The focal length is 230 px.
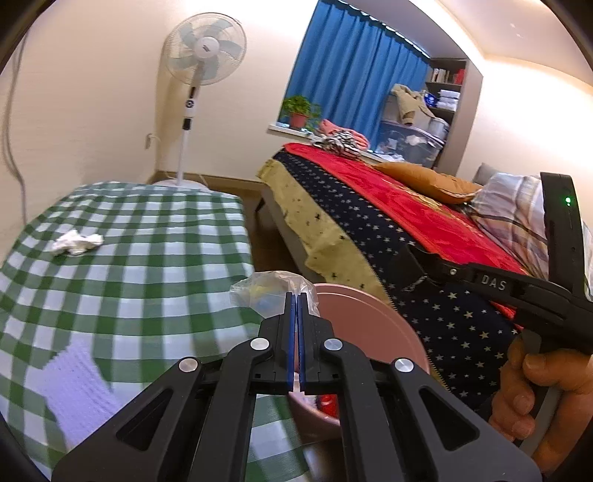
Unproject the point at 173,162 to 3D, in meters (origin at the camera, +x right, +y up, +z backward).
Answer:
(-0.840, 0.548, -1.329)

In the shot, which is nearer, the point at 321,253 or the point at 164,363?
the point at 164,363

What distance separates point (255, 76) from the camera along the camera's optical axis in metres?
1.192

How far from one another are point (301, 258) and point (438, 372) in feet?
1.723

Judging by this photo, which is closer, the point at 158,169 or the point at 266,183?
the point at 266,183

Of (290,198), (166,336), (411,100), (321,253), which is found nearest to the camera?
(166,336)

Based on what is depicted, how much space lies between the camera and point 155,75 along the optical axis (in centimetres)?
74.9

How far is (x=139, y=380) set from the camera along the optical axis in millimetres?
147

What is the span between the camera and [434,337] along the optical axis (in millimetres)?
285

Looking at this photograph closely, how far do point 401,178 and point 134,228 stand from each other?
0.980m

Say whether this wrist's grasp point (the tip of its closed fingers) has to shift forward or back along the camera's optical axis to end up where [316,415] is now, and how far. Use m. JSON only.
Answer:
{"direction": "forward", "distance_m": 0.048}

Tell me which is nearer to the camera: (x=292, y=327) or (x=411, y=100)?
(x=292, y=327)

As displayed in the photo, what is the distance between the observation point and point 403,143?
2036 millimetres

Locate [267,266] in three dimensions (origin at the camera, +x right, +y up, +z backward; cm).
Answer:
(-12.8, -10.4, -99.3)

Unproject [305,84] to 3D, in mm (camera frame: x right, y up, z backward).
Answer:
(89, 1533, -1832)

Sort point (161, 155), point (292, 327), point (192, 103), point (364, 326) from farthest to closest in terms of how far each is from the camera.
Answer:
point (161, 155) → point (192, 103) → point (364, 326) → point (292, 327)

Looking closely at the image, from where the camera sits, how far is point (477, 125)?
6.012 feet

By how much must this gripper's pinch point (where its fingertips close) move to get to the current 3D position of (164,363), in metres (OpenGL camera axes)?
(-0.130, -0.084, -0.044)

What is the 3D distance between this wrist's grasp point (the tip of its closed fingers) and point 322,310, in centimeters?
27.5

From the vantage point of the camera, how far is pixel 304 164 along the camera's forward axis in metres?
0.800

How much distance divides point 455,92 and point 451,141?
0.636 metres

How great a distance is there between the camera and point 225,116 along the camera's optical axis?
128.6cm

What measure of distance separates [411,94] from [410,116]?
41.4 cm

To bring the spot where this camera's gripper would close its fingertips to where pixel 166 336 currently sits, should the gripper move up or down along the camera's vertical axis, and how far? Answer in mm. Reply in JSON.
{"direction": "down", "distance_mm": 66}

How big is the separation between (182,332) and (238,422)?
0.209 meters

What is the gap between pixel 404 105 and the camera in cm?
183.1

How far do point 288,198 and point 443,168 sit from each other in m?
2.178
